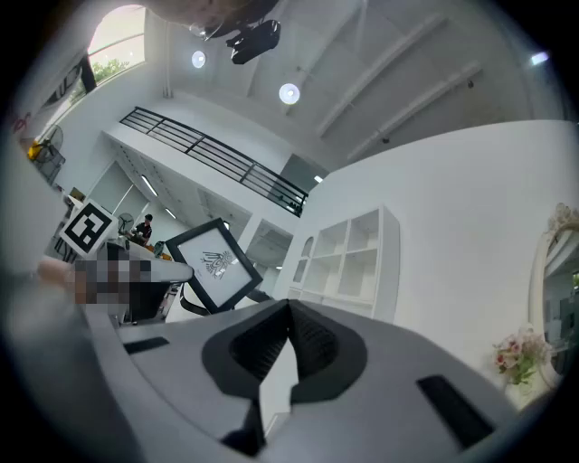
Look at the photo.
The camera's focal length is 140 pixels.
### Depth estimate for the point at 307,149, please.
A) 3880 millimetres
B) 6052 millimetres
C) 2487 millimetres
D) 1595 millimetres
A

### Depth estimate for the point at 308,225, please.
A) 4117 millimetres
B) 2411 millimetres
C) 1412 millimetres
B

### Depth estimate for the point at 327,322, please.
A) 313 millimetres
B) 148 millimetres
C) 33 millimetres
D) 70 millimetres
D

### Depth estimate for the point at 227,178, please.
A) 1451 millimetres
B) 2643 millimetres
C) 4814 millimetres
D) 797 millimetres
B

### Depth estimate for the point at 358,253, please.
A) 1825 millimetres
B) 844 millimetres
B

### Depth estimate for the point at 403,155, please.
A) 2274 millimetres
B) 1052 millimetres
B

